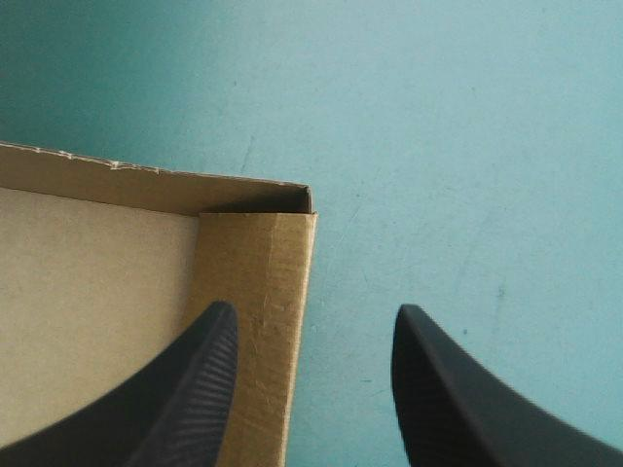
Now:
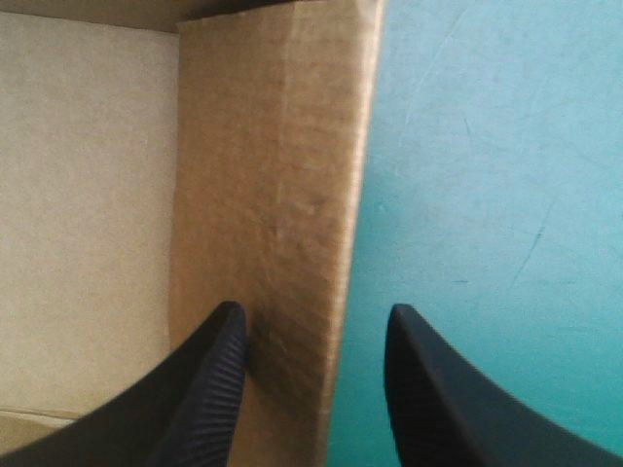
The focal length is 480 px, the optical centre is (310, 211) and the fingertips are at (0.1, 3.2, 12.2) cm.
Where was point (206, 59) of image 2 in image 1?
[221, 234]
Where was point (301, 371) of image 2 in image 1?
[274, 397]
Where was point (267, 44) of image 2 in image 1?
[261, 229]
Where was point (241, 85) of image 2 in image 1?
[244, 248]
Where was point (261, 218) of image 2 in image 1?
[253, 317]
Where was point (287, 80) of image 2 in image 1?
[272, 247]
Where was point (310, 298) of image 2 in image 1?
[280, 354]
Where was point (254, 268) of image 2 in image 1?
[247, 346]
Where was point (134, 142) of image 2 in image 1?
[150, 283]
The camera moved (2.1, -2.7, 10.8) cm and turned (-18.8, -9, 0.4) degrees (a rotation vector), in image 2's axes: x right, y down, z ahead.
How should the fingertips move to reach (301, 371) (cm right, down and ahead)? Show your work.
Match in image 1: (274, 397)
Lens distortion: small
Without the rotation = (274, 397) rotated by (18.8, 9, -0.4) degrees = (351, 231)
Disparity in y = 231 - 371 = -140 px
Pixels from centre = 231 - 211 = 20 px
Depth = (focal length * move down - pixels from centre * move ahead) / disparity = (480 * (-2.7) - 20 * 10.8) / (-140) = (-1296 - 216) / (-140) = -1512 / (-140) = 10.8 cm
Right of the camera = (x - centre x) * depth / focal length = (301 - 310) * 10.8 / 480 = -0.2 cm
Down from the camera = (y - centre y) * depth / focal length = (371 - 211) * 10.8 / 480 = 3.6 cm
From the fingertips = (right, down, depth) - fingertips = (-0.2, 3.6, 10.8) - (0.1, 3.2, 12.2) = (-0.3, 0.4, -1.4) cm
Is that point where the fingertips would close? yes
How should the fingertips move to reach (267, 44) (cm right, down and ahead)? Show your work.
Match in image 1: (261, 229)
Lens distortion: small
Without the rotation = (261, 229) rotated by (18.8, 9, -0.4) degrees = (336, 67)
Disparity in x = 336 - 267 = 69 px
Pixels from centre = 336 - 310 = 26 px
Depth = (focal length * move right - pixels from centre * move ahead) / disparity = (480 * 2.1 - 26 * 10.8) / 69 = (1008 - 280.8) / 69 = 727.2 / 69 = 10.5 cm
Right of the camera = (x - centre x) * depth / focal length = (267 - 310) * 10.5 / 480 = -0.9 cm
Down from the camera = (y - centre y) * depth / focal length = (44 - 211) * 10.5 / 480 = -3.7 cm
From the fingertips = (right, down, depth) - fingertips = (-0.9, -3.7, 10.5) - (0.1, 3.2, 12.2) = (-1.0, -6.9, -1.7) cm
Is that point where the fingertips would close? no
